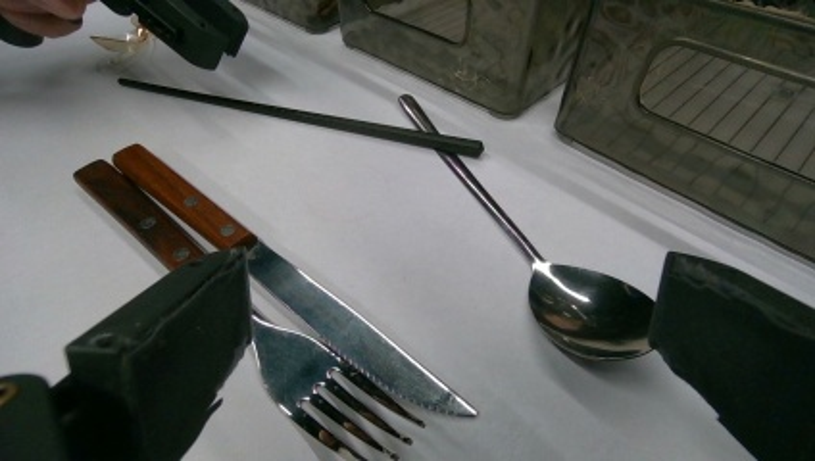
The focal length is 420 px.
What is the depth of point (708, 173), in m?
0.170
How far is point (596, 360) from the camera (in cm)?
13.5
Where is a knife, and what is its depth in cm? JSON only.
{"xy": [352, 337], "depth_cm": 14.6}
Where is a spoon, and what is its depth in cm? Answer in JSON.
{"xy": [592, 312], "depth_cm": 13.9}
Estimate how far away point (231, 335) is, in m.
0.079
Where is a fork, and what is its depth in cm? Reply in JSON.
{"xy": [300, 369], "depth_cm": 13.8}
